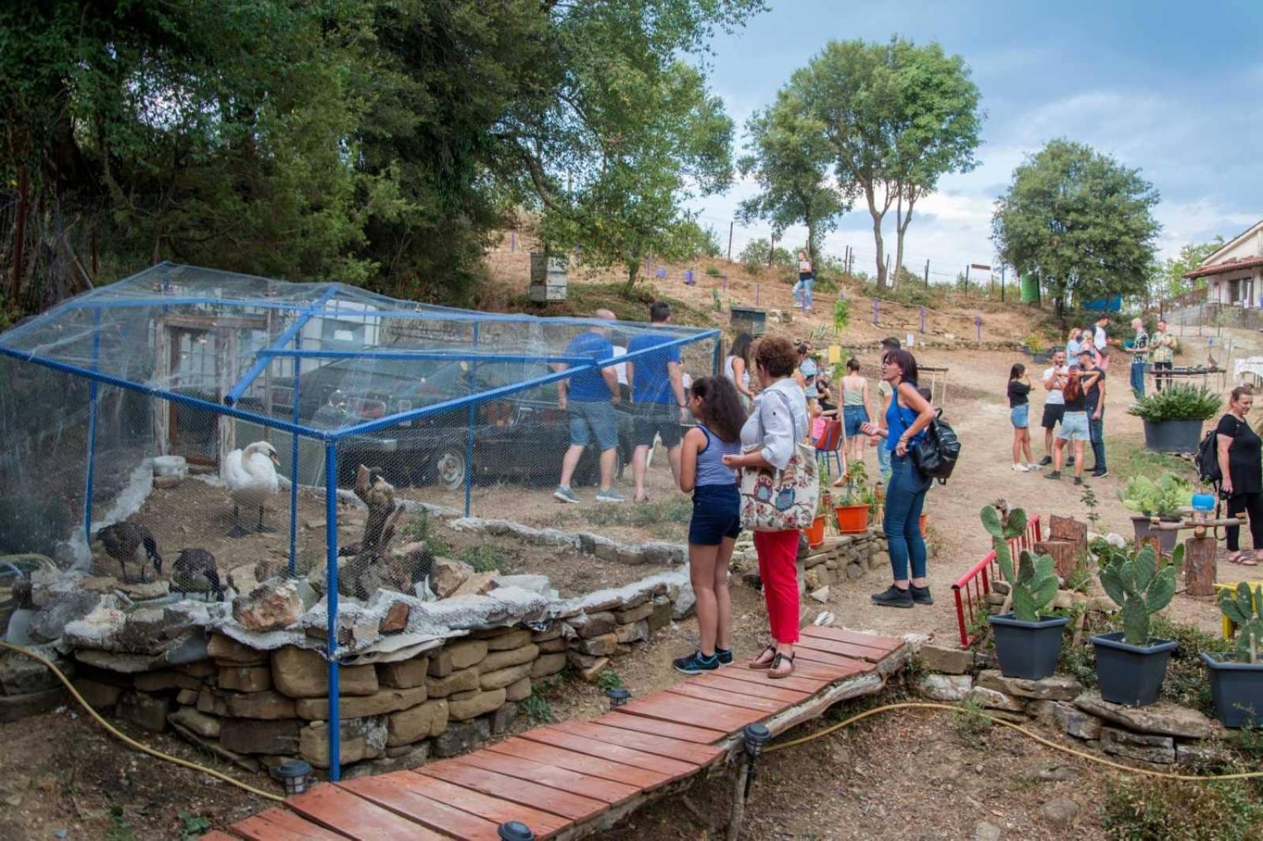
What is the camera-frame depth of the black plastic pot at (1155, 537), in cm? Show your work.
Opposite edges: (1134, 535), (1178, 535)
Actual span across the view: about 33.3 cm
Apparent span = 1178 - 1134 = 44 px
Focal length: about 1000 px
Depth = focal length * actual span / apparent span = 1000 * 33.3 / 44 = 756.8 cm
